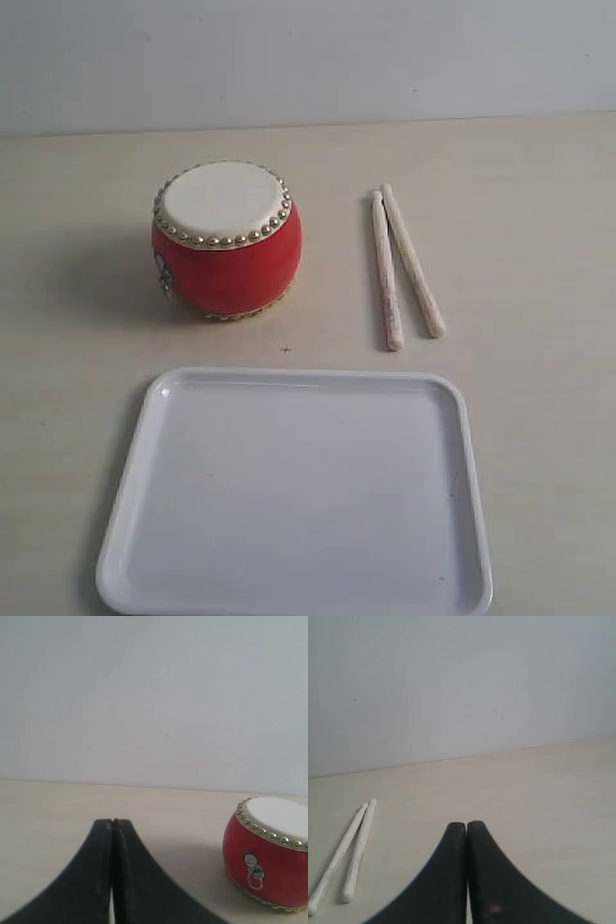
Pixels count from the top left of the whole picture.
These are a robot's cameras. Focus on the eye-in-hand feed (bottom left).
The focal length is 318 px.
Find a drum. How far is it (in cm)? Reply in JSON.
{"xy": [275, 852], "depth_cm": 37.6}
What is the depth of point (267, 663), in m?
0.625
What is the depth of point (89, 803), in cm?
63.6
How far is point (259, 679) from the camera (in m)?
0.636
